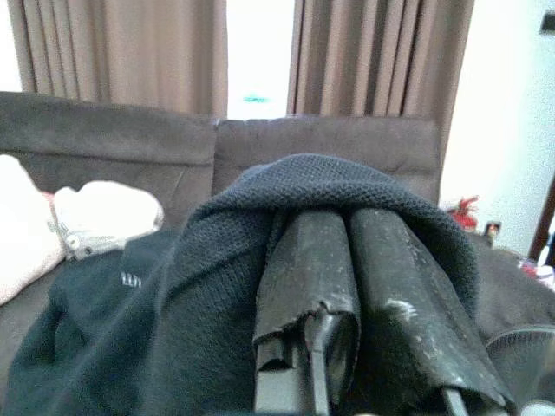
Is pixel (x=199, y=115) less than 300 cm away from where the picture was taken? Yep
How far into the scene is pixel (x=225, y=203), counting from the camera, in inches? 3.2 in.
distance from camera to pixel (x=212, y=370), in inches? It's about 3.2 in away.
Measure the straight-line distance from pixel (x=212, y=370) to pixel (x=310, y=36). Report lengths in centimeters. Just about 145.2 cm.
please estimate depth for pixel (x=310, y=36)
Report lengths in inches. Around 53.1 in.
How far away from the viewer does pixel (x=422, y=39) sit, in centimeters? About 133.0 cm.
